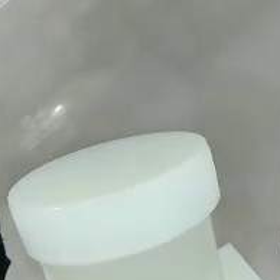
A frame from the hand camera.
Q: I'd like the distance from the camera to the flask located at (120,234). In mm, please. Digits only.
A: 116
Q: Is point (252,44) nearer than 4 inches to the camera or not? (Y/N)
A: N
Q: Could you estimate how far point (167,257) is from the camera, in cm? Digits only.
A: 12.0
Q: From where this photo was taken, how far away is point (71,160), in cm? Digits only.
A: 12.9
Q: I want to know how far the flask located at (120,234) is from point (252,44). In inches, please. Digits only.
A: 2.8
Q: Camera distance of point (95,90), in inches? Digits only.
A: 6.0
